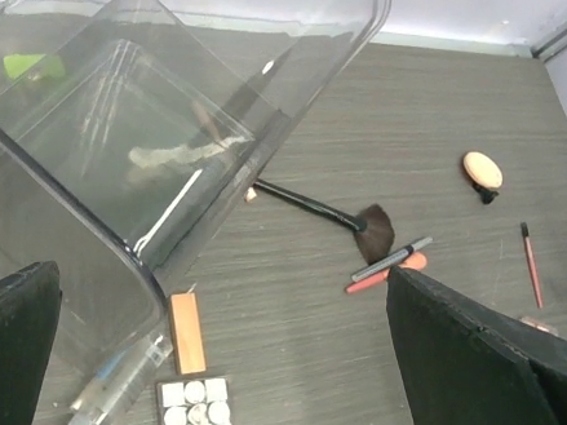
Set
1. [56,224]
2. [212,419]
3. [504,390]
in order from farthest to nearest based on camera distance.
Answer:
1. [212,419]
2. [56,224]
3. [504,390]

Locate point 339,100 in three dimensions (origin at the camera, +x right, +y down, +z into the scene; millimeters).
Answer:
(70, -146, 734)

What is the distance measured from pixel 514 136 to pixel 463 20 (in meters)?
0.192

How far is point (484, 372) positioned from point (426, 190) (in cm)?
66.7

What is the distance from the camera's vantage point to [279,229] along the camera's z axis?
0.624 m

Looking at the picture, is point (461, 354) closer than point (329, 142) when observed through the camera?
Yes

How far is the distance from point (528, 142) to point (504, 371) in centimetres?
85.7

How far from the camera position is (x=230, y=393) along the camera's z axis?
0.533 m

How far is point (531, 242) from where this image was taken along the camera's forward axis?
31.10 inches

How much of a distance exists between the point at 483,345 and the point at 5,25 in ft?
0.851

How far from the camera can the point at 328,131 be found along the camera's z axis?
0.708m

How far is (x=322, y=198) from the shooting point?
666 millimetres

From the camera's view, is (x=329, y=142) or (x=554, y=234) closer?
(x=329, y=142)

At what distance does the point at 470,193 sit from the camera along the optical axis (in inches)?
30.51

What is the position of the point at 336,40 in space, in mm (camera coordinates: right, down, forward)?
(32, -108, 354)

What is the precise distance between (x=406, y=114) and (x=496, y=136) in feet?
0.522

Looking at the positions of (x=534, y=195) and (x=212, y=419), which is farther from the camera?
(x=534, y=195)

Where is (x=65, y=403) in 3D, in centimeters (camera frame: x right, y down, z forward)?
(-18.9, 16.5, 46.6)

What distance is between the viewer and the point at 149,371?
0.504m

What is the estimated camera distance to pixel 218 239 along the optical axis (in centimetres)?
58.4

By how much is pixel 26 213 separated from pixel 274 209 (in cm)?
39.9

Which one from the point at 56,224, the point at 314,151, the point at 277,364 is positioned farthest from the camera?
the point at 314,151

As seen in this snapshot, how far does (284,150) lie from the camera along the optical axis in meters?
0.667
